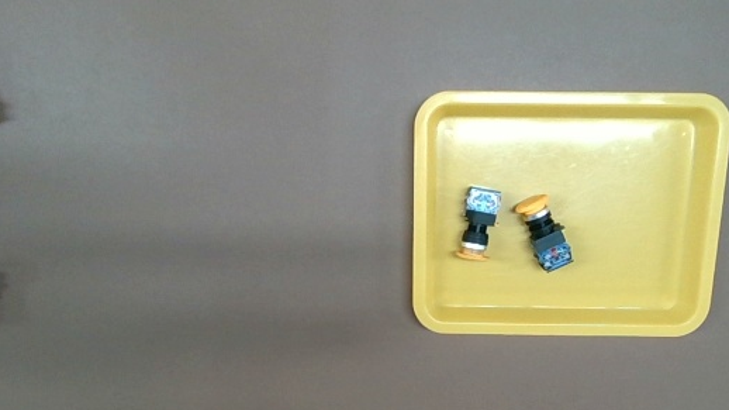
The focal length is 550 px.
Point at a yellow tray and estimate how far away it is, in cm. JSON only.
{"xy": [629, 165], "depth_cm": 60.6}
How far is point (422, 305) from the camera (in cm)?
61.6
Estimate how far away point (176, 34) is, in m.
0.59
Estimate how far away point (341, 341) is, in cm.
65.6
